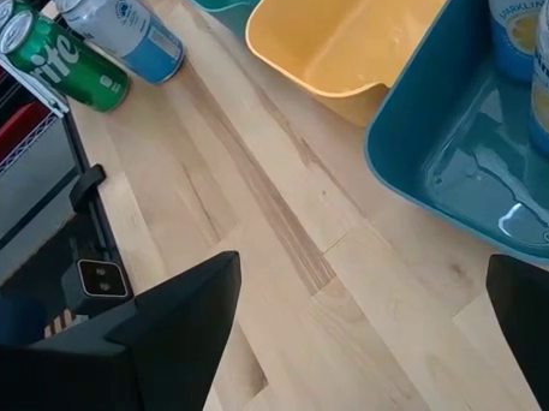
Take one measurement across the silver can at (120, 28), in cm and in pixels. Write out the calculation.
Real size ≈ 6.3 cm
Edge pixels: (105, 49), (140, 2)
Size in pixels = √((140 − 105)² + (49 − 2)²) = 59 px
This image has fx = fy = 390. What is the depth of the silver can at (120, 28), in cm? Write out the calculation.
Depth = focal length × real size / size in pixels = 390 × 6.3 / 59 = 41.6 cm
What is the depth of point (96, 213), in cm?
45.2
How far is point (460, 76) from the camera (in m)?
0.284
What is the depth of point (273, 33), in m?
0.338
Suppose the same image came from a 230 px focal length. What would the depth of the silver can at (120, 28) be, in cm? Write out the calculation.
Depth = focal length × real size / size in pixels = 230 × 6.3 / 59 = 24.6 cm
